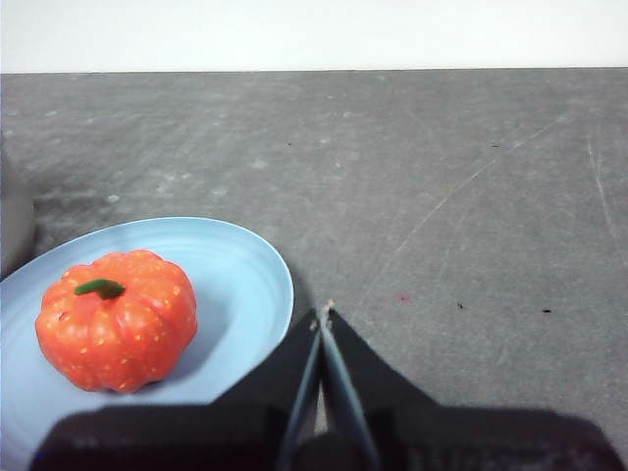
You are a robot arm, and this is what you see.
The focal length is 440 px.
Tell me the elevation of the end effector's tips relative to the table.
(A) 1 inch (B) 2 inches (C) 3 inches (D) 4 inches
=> D
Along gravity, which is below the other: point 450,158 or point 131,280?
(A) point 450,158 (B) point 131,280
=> A
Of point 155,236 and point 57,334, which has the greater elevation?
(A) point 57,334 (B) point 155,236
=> A
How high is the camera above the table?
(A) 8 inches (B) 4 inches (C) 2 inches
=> A
